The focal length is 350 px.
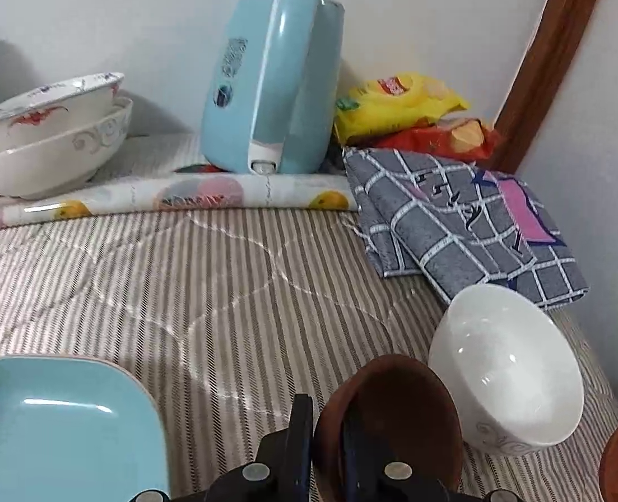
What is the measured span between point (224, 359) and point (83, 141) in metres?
0.23

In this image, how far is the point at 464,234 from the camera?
0.978 feet

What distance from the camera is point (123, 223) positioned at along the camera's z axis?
28.0cm

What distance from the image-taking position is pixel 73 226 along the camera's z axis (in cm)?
26.6

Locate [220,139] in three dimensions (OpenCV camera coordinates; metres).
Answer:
(-0.090, -0.117, 0.336)

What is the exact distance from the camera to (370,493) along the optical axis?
0.06 m

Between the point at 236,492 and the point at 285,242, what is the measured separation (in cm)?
24.7

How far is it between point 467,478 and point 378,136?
1.238 ft

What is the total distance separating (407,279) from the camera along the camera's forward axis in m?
0.30

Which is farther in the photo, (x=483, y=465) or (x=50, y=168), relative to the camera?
(x=50, y=168)

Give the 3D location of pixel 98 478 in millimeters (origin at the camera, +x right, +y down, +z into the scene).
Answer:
(-114, 112, 126)

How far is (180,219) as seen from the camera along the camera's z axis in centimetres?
29.8

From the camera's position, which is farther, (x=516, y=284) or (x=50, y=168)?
(x=516, y=284)

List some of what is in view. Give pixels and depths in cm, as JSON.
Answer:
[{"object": "dark brown bowl", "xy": [396, 421], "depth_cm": 12.2}]

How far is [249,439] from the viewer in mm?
170

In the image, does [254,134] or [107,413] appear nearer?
[107,413]

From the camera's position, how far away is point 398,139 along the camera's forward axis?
40.6cm

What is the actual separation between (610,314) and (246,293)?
1.658ft
